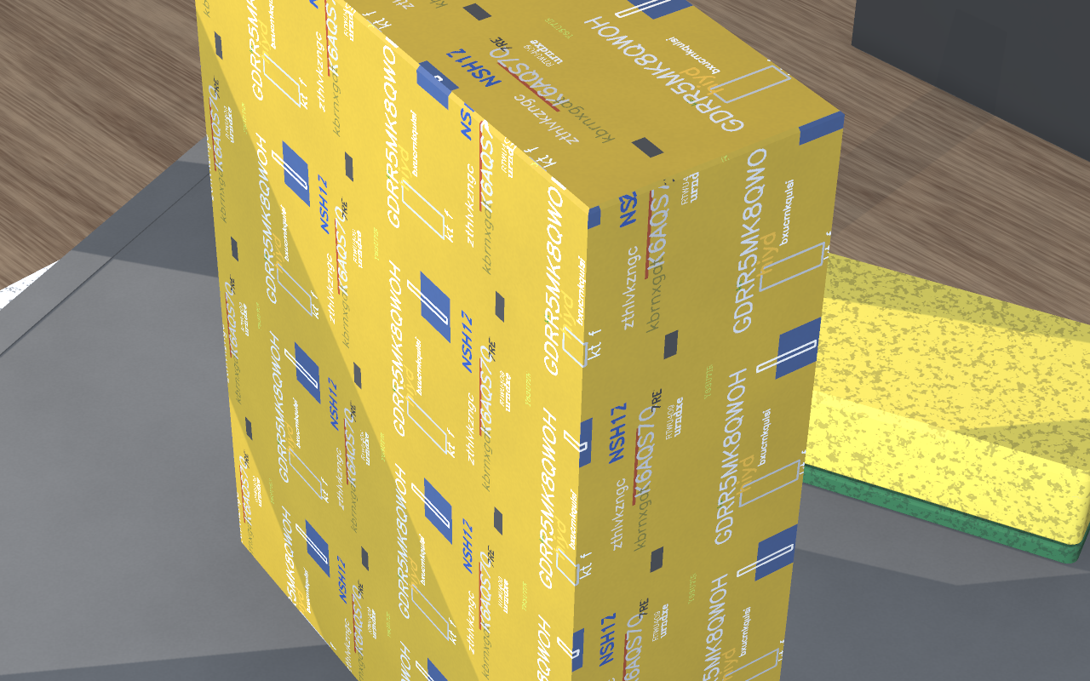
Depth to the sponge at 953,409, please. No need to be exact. approx. 63 centimeters
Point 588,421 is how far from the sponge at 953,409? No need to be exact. approx. 21 centimeters
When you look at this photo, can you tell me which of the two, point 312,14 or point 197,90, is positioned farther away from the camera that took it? point 197,90
